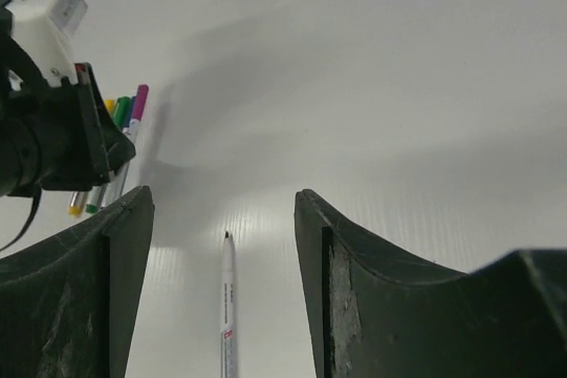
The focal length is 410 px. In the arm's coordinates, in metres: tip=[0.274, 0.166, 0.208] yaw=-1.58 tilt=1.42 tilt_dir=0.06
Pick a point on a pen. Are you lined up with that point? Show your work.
Pen: at (227, 341)
Spot straight below the gripper: (338, 292)
Error right in the picture: about -0.089 m
Error up in the picture: about -0.033 m
Picture right, in the arm's axes = (cos(yaw), sin(yaw)) = (cos(-1.58), sin(-1.58)) = (-0.009, -1.000)
Picture up, in the arm's axes = (-sin(yaw), cos(yaw)) = (1.000, -0.009)
Move = error right * picture right + error up * picture up = -0.089 * (-0.009, -1.000) + (-0.033) * (1.000, -0.009) = (-0.032, 0.089) m
Target = tip + move = (0.274, 0.166) + (-0.032, 0.089) = (0.242, 0.255) m
Length of the move = sqrt((-0.032)^2 + 0.089^2) = 0.095 m
Lined up (within 0.02 m)? 0.095 >= 0.02, so no
